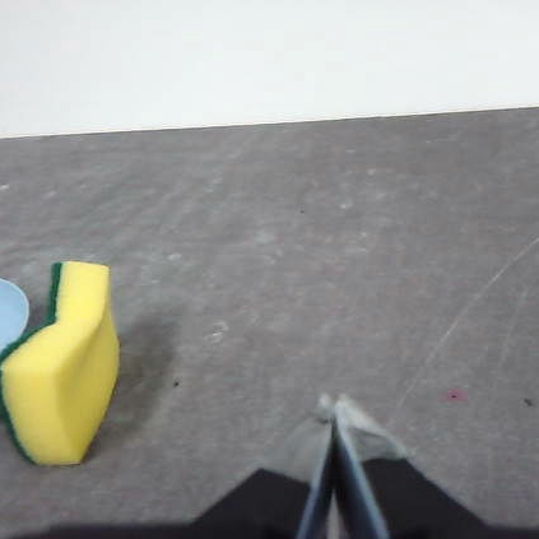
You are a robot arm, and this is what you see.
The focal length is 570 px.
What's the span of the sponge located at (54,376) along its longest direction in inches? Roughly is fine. 4 inches
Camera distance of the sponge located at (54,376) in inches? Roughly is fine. 10 inches
